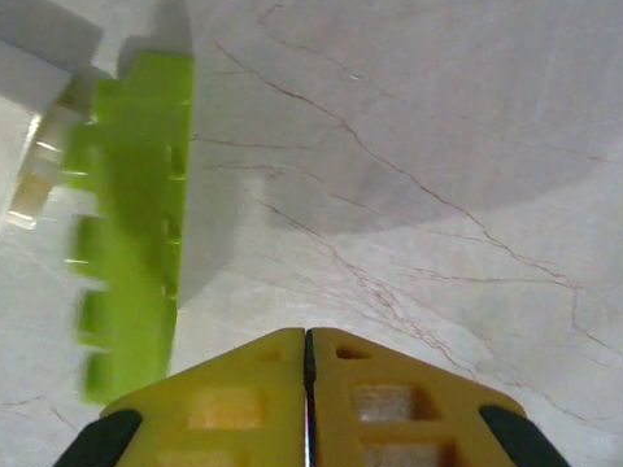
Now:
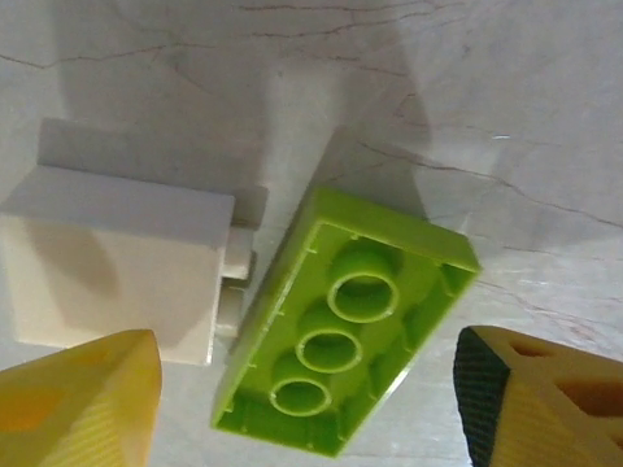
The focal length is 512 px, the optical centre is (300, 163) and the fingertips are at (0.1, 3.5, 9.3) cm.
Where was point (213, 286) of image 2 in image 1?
[16, 161]
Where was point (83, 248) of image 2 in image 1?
out of view
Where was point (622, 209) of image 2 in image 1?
[443, 181]
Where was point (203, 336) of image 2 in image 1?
out of view
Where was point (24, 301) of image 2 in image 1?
out of view
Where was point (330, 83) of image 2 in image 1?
out of view
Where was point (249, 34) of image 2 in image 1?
out of view
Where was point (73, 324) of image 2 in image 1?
out of view
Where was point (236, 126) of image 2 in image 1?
out of view
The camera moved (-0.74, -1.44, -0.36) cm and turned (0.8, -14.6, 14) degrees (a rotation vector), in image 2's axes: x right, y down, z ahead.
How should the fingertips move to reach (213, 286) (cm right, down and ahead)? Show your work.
In image 1: (16, 161)
Lens distortion: small
With the camera's turn undone = (16, 161) rotated by (-0.8, 14.6, -14) degrees = (175, 215)
Parallax in y = 215 - 286 = -71 px
Pixels from centre = 215 - 163 = 52 px
Depth = (focal length · move down - pixels from centre · move ahead) / parallax = (512 · (-1.44) - 52 · (-0.36)) / (-71) = (-737.28 - (-18.72)) / (-71) = -718.56 / (-71) = 10.1 cm
Right of the camera = (x - centre x) · depth / focal length = (213 - 300) · 10.1 / 512 = -1.7 cm
Down from the camera = (y - centre y) · depth / focal length = (286 - 163) · 10.1 / 512 = 2.4 cm
From the fingertips = (right, down, depth) - fingertips = (-1.7, 2.4, 10.1) - (0.1, 3.5, 9.3) = (-1.8, -1.1, 0.8) cm
Would closing now pinch that exact spot? maybe
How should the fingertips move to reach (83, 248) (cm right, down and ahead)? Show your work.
In image 1: out of view, so can't triangulate
Estimated depth ≈ 8.8 cm
Right of the camera = (x - centre x) · depth / focal length = (83 - 300) · 8.8 / 512 = -3.7 cm
Down from the camera = (y - centre y) · depth / focal length = (248 - 163) · 8.8 / 512 = 1.5 cm
From the fingertips = (right, down, depth) - fingertips = (-3.7, 1.5, 8.8) - (0.1, 3.5, 9.3) = (-3.8, -2.0, -0.5) cm
Would closing now pinch that exact spot? no
